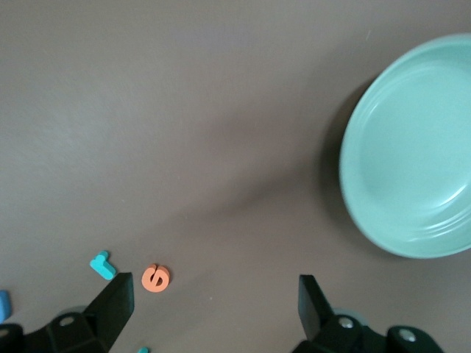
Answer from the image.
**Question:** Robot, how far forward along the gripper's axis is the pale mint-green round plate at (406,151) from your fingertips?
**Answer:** 11.6 centimeters

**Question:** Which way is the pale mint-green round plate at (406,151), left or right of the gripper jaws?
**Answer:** right

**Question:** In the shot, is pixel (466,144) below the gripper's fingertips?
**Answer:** no

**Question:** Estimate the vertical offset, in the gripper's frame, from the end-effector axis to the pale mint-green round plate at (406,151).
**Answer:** up: 7.2 centimeters

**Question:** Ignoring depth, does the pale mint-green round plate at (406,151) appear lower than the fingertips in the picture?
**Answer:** no

